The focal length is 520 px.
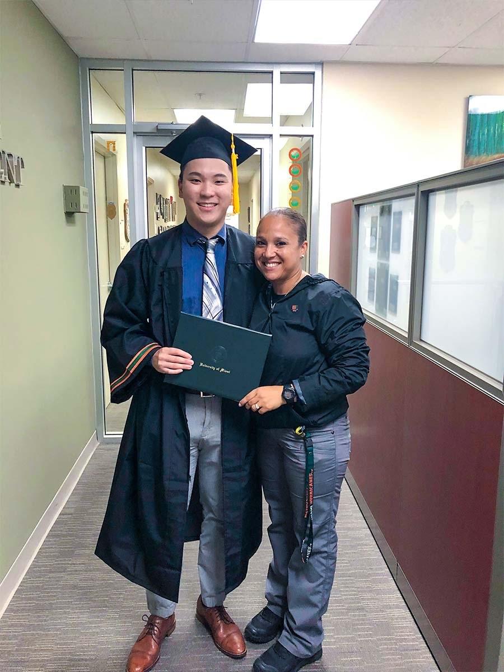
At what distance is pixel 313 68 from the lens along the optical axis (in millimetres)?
3303

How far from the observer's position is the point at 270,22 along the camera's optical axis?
270 cm

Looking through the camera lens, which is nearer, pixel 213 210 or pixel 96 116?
pixel 213 210

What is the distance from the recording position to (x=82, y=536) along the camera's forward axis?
8.18ft

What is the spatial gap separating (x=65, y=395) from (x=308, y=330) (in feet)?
5.99

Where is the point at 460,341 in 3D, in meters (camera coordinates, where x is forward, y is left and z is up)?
(1.69, -0.68, -0.02)

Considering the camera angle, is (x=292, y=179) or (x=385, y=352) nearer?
(x=385, y=352)

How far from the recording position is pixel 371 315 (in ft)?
9.07

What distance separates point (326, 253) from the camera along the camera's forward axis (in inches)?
139

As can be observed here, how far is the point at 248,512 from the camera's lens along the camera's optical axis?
1.72 meters

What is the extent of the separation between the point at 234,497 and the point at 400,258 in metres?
1.29

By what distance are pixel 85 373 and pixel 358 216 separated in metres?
1.95

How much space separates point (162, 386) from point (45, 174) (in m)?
1.51

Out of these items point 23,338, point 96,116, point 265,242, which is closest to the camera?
point 265,242

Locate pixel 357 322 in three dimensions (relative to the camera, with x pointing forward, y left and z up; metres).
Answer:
(1.49, -0.30, 0.04)

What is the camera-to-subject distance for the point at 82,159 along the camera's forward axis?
10.7ft

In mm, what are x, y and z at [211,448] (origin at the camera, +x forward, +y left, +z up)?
(1646, 129, -358)

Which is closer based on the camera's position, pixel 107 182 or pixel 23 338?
pixel 23 338

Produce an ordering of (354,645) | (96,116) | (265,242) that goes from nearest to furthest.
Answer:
(265,242), (354,645), (96,116)

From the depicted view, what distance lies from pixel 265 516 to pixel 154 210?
2.13 m

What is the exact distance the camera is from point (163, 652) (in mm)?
1801

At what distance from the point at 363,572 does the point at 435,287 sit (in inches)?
50.2

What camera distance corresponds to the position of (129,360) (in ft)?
5.10
